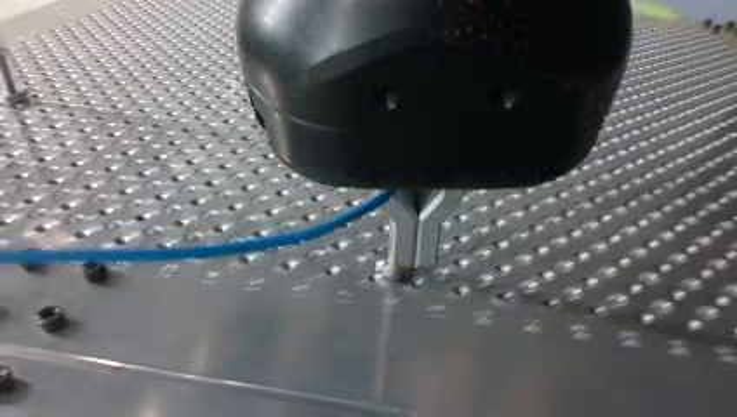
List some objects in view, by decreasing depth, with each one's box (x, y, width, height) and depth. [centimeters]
1. black screw: [7, 90, 24, 18], 36.5 cm
2. black screw: [82, 262, 26, 21], 22.5 cm
3. black screw: [35, 306, 33, 28], 20.1 cm
4. black screw: [0, 363, 16, 31], 17.9 cm

